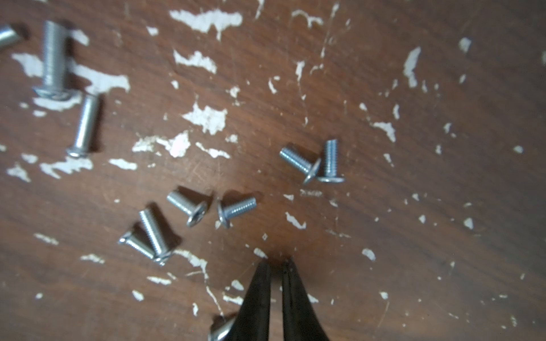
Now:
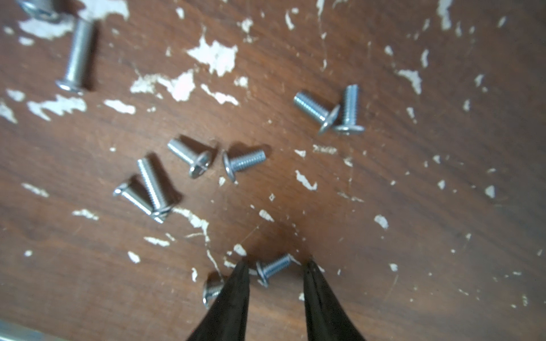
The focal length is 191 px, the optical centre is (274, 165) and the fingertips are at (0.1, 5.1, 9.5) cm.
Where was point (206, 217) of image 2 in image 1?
[204, 257]
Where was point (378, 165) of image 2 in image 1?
[362, 204]
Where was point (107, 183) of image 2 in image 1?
[111, 230]
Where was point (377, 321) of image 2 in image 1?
out of view
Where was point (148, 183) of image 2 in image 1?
[149, 230]
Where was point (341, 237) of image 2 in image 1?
[331, 270]
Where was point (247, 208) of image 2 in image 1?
[242, 247]
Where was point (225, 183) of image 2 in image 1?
[221, 226]
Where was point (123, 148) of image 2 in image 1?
[126, 199]
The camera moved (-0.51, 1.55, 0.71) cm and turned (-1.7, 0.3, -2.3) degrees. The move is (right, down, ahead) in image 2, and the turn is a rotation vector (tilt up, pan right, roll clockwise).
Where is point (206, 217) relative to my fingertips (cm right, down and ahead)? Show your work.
Same point in image 1: (204, 257)
Lens distortion: small, but non-square pixels can throw off triangulation
Estimated depth ≈ 8.8 cm
Right of the camera ≈ -3.1 cm
Down from the camera ≈ 2.2 cm
From the fingertips = (right, down, depth) - fingertips = (-3.1, 2.2, 8.8) - (0.1, 5.1, 9.5) = (-3.2, -2.9, -0.7) cm
Between the fingers? no
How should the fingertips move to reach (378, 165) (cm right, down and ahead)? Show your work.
Same point in image 1: (362, 204)
Lens distortion: small
With the camera's turn undone = (362, 204) rotated by (1.7, -0.3, 2.3) degrees = (359, 201)
Shift in y = 201 - 165 = 36 px
Pixels from centre = 201 - 165 = 36 px
Depth = (focal length * move down - pixels from centre * move ahead) / shift = (191 * 1.55 - 36 * 0.71) / 36 = (296.05 - 25.56) / 36 = 270.49 / 36 = 7.5 cm
Right of the camera = (x - centre x) * depth / focal length = (378 - 274) * 7.5 / 191 = 4.1 cm
Down from the camera = (y - centre y) * depth / focal length = (165 - 165) * 7.5 / 191 = 0.0 cm
From the fingertips = (right, down, depth) - fingertips = (4.1, 0.0, 7.5) - (0.1, 5.1, 9.5) = (4.0, -5.1, -2.0) cm
Between the fingers? no
